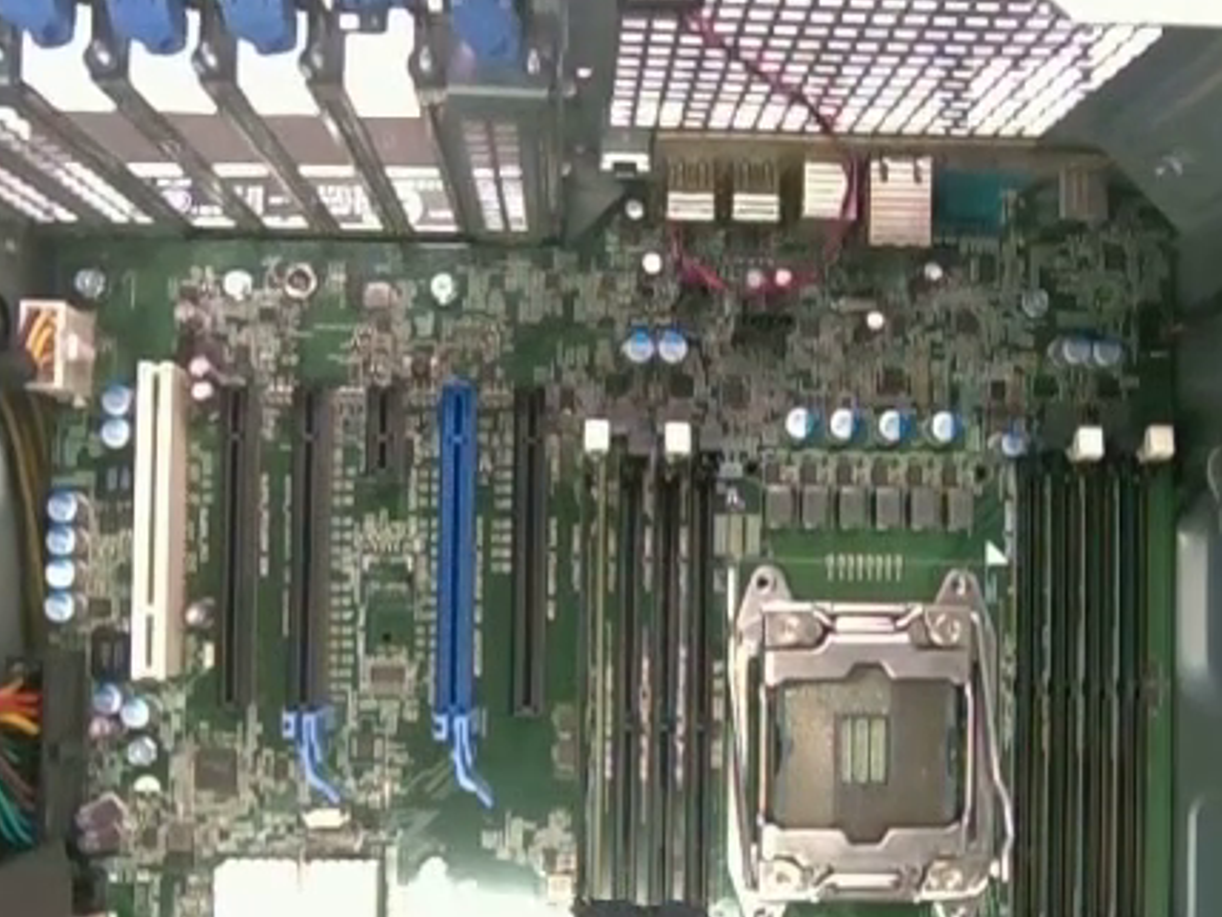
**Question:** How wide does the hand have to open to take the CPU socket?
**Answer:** My estimate is 7.7 cm.

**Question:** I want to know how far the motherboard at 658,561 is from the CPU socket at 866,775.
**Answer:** My estimate is 8.6 cm.

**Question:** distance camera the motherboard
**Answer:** Close to 32.6 cm.

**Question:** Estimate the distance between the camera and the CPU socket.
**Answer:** 32.4 cm, roughly.

